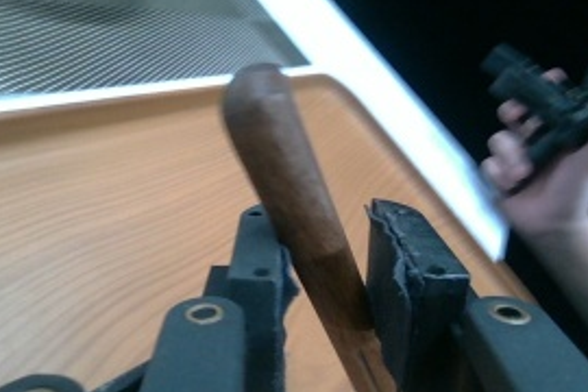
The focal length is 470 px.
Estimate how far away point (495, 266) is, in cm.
37.9
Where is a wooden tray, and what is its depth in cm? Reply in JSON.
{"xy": [22, 229], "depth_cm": 13.6}
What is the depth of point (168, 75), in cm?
24.1
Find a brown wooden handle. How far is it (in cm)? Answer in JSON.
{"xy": [290, 197], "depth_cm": 8.8}
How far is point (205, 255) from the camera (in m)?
0.179
